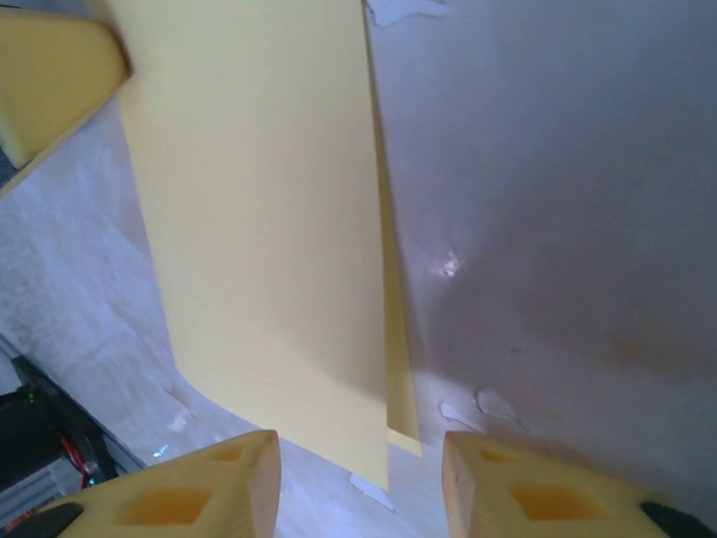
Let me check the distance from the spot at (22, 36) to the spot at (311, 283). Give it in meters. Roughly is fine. 0.09 m
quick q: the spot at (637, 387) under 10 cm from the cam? yes
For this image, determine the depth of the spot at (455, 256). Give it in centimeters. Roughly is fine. 8 cm
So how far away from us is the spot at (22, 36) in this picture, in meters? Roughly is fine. 0.11 m
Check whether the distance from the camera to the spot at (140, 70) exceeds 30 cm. no
